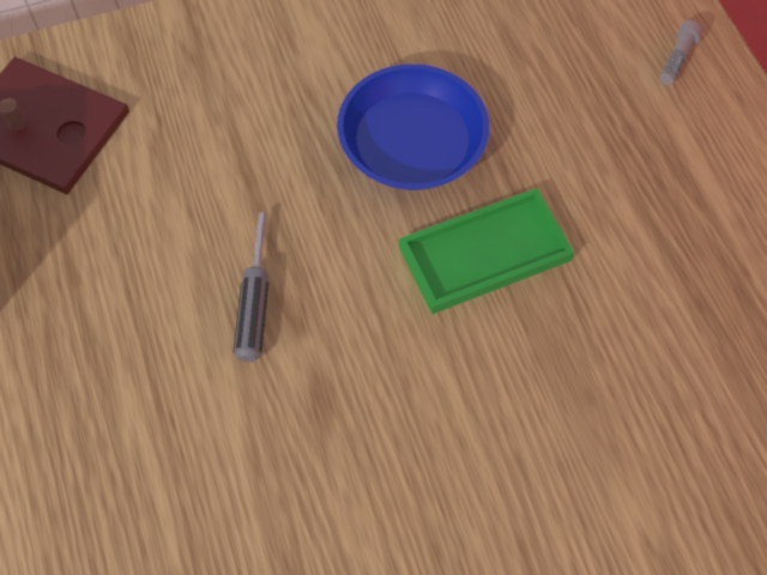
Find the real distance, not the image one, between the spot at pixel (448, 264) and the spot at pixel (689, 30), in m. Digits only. 0.283
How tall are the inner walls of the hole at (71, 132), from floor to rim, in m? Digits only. 0.004
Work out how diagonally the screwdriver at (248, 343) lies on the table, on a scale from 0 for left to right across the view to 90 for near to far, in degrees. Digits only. 88
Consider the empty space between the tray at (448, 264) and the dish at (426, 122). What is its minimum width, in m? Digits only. 0.026
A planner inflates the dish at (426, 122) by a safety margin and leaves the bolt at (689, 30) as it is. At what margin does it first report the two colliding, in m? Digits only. 0.145
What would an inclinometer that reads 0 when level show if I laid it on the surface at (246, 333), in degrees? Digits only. 7
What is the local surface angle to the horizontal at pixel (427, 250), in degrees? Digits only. 0
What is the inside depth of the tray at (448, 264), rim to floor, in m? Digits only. 0.008
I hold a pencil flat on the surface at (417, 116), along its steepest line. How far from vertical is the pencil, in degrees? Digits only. 90
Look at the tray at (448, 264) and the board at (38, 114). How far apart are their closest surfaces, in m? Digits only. 0.239
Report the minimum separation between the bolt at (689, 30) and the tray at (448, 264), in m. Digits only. 0.146
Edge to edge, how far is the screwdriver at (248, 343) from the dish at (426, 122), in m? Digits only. 0.073
